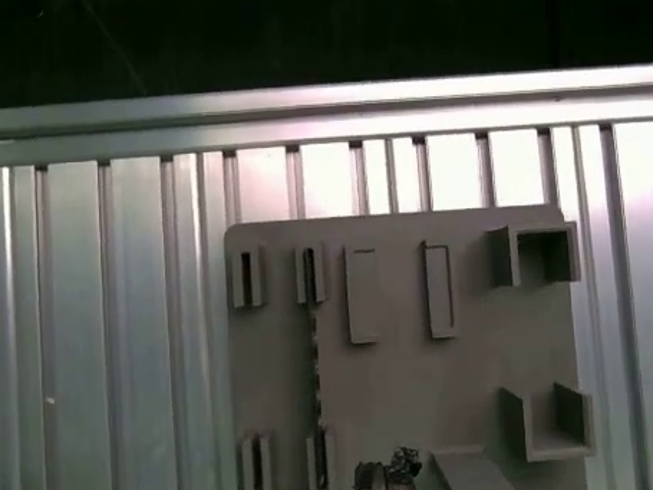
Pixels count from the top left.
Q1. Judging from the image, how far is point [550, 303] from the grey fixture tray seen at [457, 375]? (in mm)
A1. 72 mm

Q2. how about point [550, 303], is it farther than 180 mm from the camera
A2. yes

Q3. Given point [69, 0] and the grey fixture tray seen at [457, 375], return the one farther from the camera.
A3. point [69, 0]

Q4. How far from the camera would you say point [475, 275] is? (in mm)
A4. 342 mm

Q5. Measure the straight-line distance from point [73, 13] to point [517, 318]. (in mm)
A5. 1191 mm

